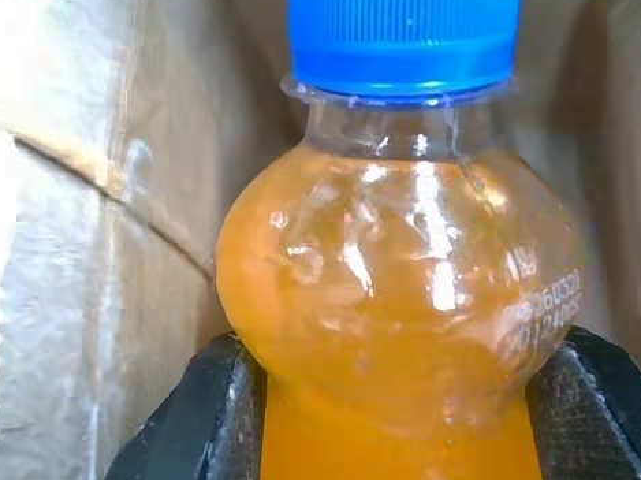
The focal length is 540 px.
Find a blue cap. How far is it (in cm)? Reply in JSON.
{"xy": [382, 28], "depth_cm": 6.5}
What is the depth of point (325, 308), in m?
0.074
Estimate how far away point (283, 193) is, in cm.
8.1
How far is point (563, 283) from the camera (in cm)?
7.8
